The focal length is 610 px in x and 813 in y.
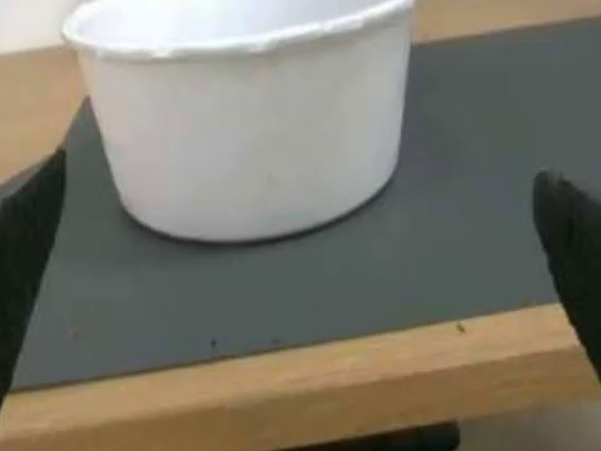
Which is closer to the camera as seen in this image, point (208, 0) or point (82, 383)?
point (82, 383)

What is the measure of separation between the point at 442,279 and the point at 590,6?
51.8cm

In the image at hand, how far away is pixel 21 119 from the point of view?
0.572 m

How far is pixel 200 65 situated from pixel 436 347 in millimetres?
146

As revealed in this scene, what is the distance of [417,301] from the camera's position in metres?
0.294

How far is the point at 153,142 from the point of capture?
31.9 cm

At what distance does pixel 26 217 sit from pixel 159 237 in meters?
0.252

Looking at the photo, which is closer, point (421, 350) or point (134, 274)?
point (421, 350)

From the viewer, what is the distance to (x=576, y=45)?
589 mm

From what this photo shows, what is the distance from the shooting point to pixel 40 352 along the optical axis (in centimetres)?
28.0

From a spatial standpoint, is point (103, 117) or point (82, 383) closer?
point (82, 383)

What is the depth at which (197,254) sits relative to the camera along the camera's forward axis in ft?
1.112

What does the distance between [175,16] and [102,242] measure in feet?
0.558

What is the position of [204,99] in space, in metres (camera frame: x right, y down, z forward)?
(-0.048, -0.047, 0.298)

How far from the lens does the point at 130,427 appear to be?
25.1 centimetres

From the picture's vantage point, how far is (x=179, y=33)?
0.467 metres

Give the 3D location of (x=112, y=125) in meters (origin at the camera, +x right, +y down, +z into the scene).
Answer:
(-0.107, -0.042, 0.334)
